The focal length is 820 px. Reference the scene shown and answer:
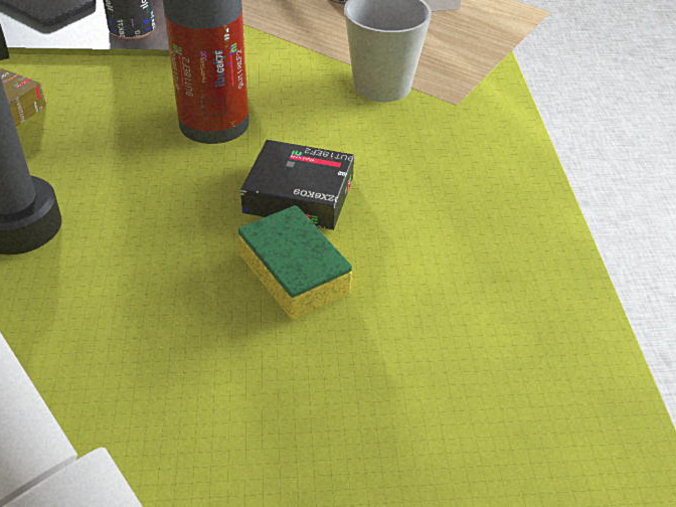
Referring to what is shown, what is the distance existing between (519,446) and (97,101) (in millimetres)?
548

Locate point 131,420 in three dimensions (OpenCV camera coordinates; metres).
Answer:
(-0.143, 0.116, 0.567)

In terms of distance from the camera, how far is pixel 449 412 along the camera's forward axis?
0.578m

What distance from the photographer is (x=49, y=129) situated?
0.805 m

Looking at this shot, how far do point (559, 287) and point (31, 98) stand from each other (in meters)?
0.535

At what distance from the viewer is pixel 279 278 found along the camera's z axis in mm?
625

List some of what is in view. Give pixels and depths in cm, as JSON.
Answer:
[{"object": "sponge", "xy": [295, 262], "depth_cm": 63.8}, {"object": "box", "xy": [298, 182], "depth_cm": 71.1}, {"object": "cup", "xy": [385, 50], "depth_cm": 80.1}]

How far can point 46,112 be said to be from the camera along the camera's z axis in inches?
32.47

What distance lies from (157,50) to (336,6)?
0.765 ft

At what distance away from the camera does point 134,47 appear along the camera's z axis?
2.956ft

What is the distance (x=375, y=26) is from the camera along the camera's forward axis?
2.836 ft

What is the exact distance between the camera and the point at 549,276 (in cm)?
67.8

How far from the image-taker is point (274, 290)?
64.4 centimetres

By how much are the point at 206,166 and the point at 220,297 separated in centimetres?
16.8

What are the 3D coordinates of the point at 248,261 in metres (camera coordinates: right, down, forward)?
(-0.073, 0.006, 0.669)
